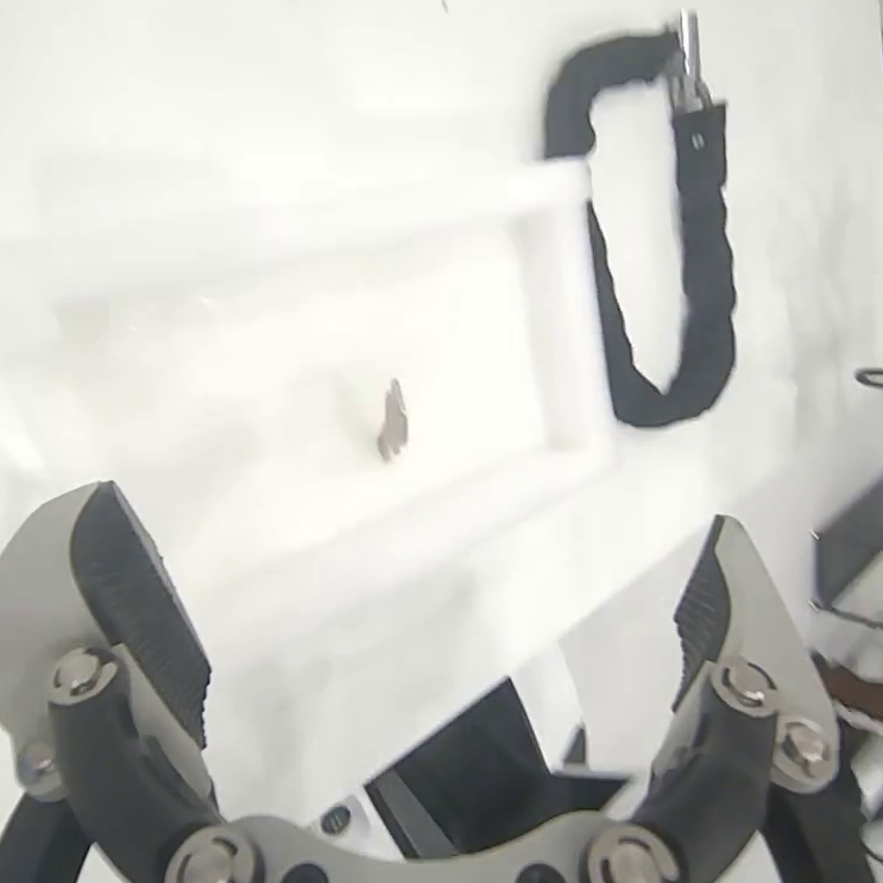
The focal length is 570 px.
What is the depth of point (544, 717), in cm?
98.3
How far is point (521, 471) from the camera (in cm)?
31.2
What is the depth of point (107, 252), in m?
0.20
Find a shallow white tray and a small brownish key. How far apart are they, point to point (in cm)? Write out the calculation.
Shallow white tray: pixel (555, 247), depth: about 28.7 cm
Small brownish key: pixel (391, 423), depth: about 26.2 cm
Offset in the image plane: about 12.4 cm
Depth offset = 28.7 - 26.2 = 2.5 cm
Straight-line distance = sqrt(offset in the image plane^2 + depth offset^2) = sqrt(12.4^2 + 2.5^2) = 12.6 cm
